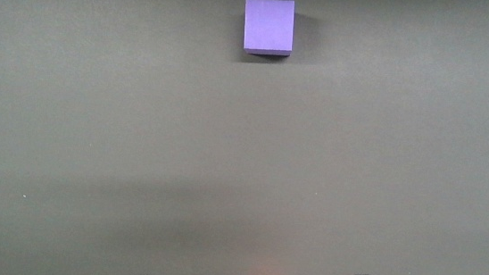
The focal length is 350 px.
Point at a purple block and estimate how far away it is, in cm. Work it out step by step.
Location: (269, 21)
Edge pixels: (267, 53), (270, 0)
Apparent span = sqrt((270 - 267)**2 + (53 - 0)**2) = 53 px
Physical span ~ 6.3 cm
Distance = focal length * physical span / apparent span = 350 * 6.3 / 53 = 41.6 cm
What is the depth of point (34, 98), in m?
0.51
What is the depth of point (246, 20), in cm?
42.7
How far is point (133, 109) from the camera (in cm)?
51.0
